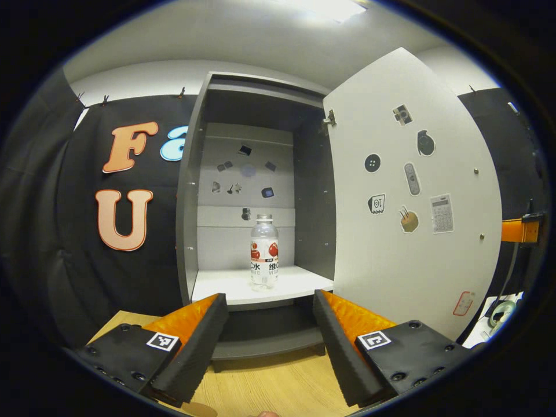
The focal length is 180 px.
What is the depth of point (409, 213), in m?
0.240
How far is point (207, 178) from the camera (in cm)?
61.8
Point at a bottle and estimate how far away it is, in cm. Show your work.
Location: (264, 252)
Edge pixels: (250, 252), (279, 252)
Size in the image = 279 - 250 = 29 px
Actual size ≈ 6.3 cm
Distance = focal length * actual size / size in the image = 180 * 6.3 / 29 = 39.1 cm
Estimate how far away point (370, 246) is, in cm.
32.0
